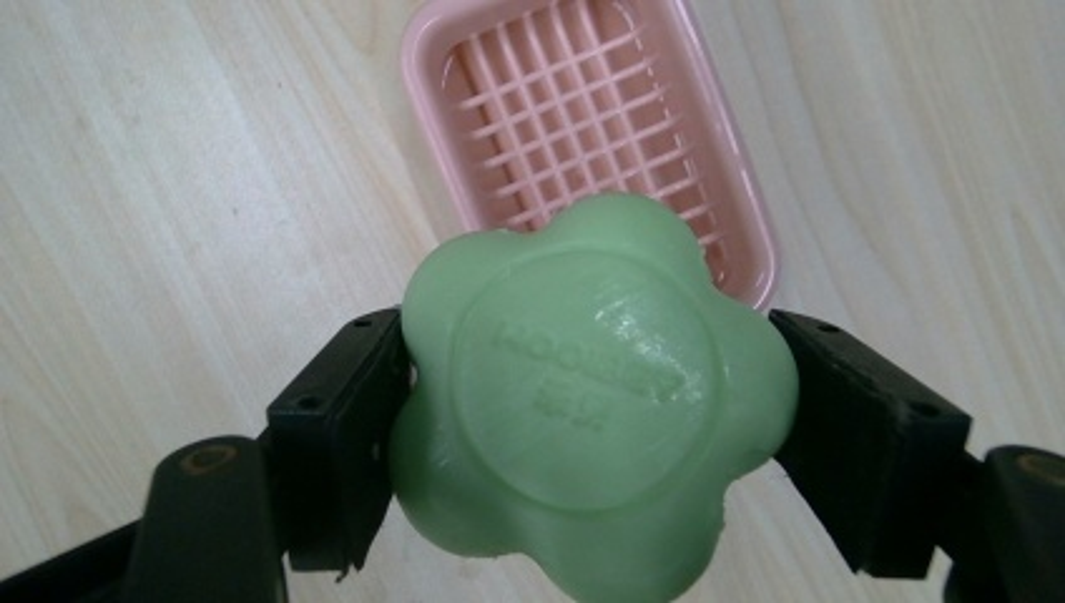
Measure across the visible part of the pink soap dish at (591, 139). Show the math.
Physical span ≈ 9.2 cm
Edges: (433, 154), (744, 154)
Span in pixels = 744 - 433 = 311 px
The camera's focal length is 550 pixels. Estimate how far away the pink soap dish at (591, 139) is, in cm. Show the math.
Distance = focal length * physical span / span in pixels = 550 * 9.2 / 311 = 16.3 cm
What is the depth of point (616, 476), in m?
0.063
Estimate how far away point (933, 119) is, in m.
0.191
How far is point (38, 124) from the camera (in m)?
0.186
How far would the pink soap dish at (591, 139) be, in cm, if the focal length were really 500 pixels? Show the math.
Distance = focal length * physical span / span in pixels = 500 * 9.2 / 311 = 14.8 cm
